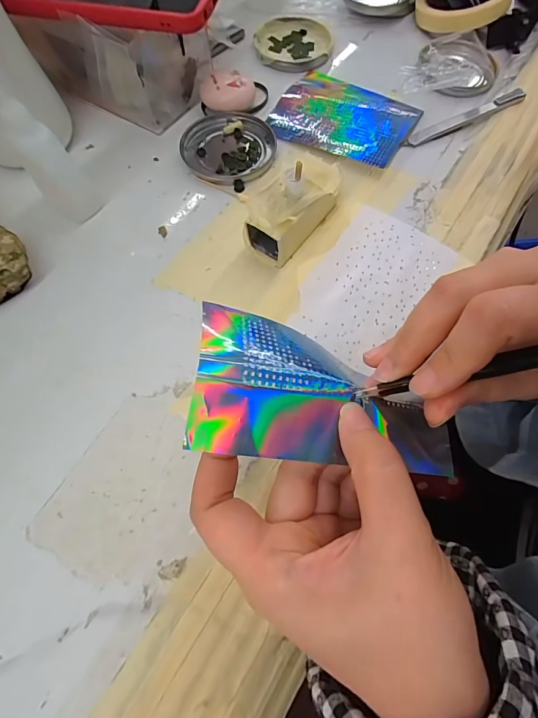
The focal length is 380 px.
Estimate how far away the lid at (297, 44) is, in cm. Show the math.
Endpoints: (253, 44), (333, 44)
Actual size ≈ 8.3 cm
Size in the image = 333 − 253 = 80 px
Distance from the camera = focal length × actual size / size in the image = 380 × 8.3 / 80 = 39.4 cm
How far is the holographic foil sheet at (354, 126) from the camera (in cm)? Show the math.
Endpoints: (280, 97), (404, 142)
Actual size ≈ 12.1 cm
Size in the image = √((404 − 280)² + (142 − 97)²) = 132 px
Distance from the camera = focal length × actual size / size in the image = 380 × 12.1 / 132 = 34.8 cm
